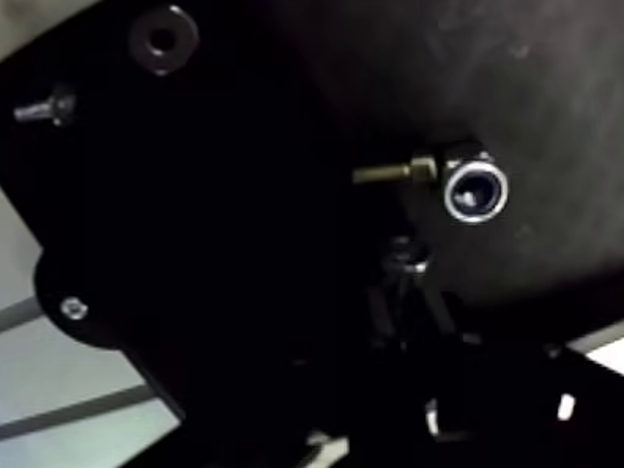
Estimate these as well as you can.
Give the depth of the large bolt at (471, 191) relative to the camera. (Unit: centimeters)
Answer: 15.7 centimeters
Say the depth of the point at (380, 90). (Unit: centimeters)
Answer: 14.9 centimeters
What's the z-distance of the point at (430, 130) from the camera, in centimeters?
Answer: 15.6 centimeters
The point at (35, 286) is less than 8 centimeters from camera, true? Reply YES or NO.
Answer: NO
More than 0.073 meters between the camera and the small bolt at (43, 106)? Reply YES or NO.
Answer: YES
